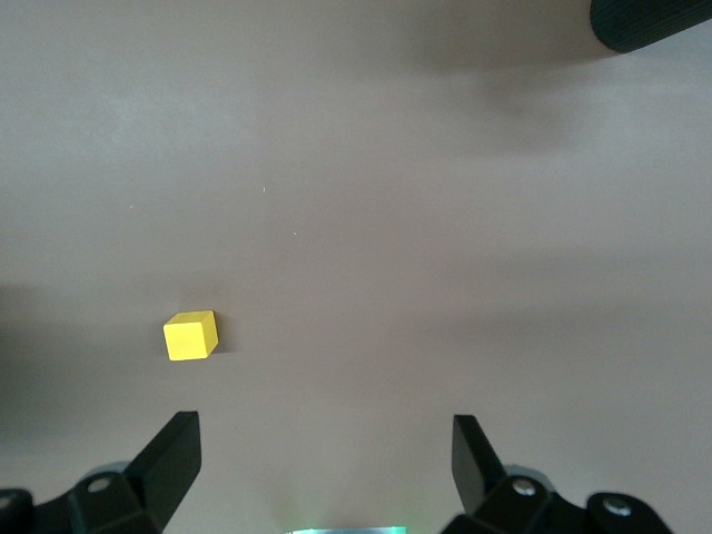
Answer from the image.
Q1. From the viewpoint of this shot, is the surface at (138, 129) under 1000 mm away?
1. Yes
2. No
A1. 1

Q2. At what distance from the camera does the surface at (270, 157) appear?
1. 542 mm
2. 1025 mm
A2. 1

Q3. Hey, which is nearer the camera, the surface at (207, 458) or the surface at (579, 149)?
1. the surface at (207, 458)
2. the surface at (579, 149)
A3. 2

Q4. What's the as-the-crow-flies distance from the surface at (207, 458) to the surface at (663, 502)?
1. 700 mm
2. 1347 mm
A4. 1

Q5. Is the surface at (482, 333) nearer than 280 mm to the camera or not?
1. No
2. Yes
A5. 1

